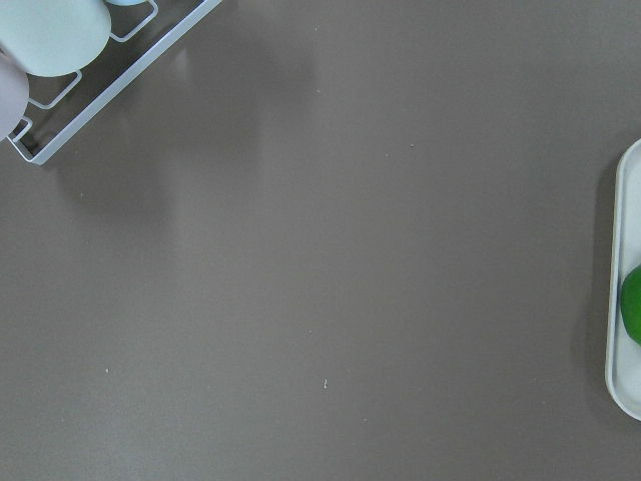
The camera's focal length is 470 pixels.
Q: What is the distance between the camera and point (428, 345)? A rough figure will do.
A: 372 millimeters
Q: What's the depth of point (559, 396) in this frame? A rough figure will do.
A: 363 millimeters
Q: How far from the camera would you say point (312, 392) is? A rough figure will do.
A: 378 millimeters
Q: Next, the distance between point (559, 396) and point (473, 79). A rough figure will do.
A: 260 millimeters
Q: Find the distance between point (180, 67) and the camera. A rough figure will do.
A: 398 millimeters
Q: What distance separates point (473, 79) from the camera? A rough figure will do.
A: 377 millimeters
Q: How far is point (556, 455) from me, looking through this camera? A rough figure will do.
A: 362 millimeters
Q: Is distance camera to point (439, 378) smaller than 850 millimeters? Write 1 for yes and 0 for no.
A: 1
